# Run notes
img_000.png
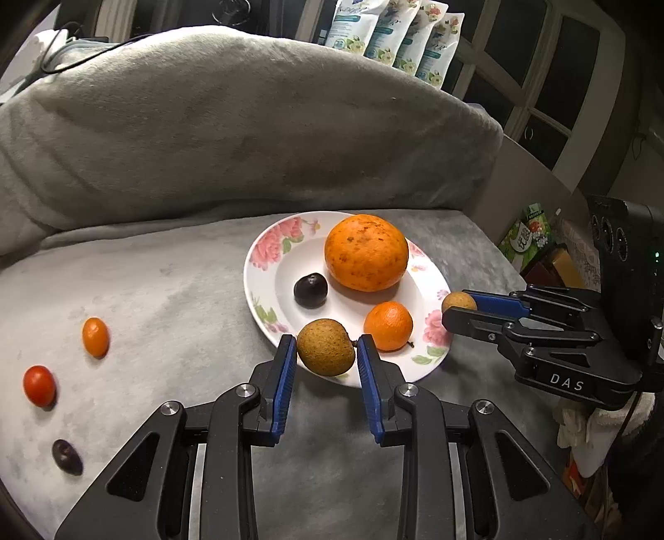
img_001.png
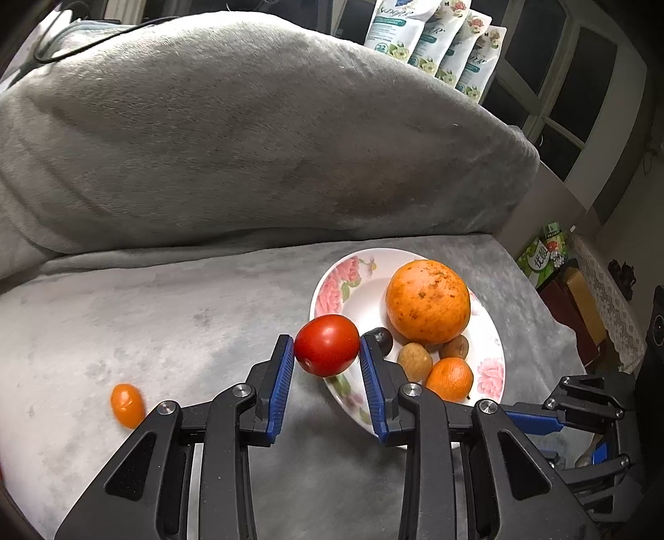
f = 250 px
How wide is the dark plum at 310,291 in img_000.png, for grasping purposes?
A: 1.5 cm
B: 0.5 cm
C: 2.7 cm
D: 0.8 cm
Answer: C
